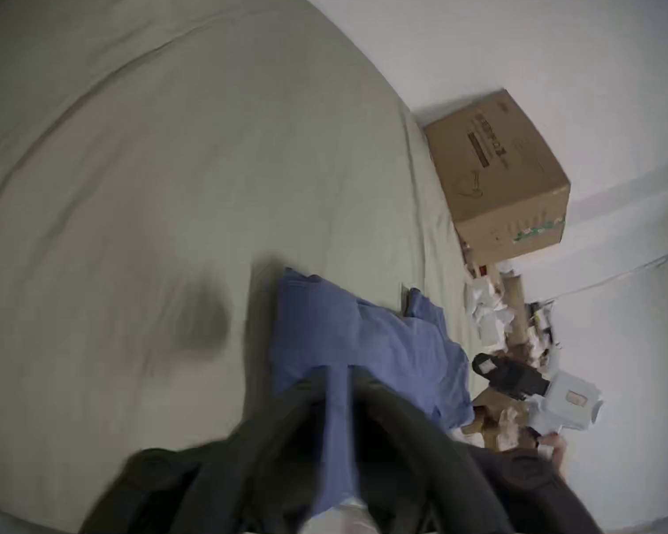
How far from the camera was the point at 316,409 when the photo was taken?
7.8cm

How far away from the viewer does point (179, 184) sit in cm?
14.0

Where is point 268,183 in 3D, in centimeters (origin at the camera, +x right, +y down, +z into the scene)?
(-5.6, -7.1, 20.0)

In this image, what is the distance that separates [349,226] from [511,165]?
35.05 inches

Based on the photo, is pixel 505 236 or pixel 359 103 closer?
pixel 359 103

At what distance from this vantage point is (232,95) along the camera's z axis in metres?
0.191

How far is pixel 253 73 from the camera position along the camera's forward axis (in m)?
0.223

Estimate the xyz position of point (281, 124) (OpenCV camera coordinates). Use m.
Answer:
(-0.056, -0.150, 0.235)

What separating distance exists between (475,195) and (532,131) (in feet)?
1.333

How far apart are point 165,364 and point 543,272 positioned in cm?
297.7

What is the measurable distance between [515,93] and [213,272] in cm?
145.6

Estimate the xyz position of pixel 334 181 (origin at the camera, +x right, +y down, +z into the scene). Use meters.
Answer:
(0.000, -0.099, 0.280)

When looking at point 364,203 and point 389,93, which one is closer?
point 364,203

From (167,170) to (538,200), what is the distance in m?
1.028

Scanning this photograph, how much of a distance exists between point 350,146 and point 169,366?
0.346 m

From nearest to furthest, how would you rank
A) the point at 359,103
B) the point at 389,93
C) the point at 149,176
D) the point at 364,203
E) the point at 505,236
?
the point at 149,176
the point at 364,203
the point at 359,103
the point at 389,93
the point at 505,236

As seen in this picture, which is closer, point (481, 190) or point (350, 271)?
point (350, 271)

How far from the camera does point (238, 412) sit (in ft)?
0.427

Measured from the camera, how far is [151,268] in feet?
0.381

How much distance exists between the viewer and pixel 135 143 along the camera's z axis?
0.386 ft

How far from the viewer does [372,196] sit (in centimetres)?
34.7

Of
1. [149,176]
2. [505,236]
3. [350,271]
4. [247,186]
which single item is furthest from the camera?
[505,236]

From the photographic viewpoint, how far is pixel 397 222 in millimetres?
388
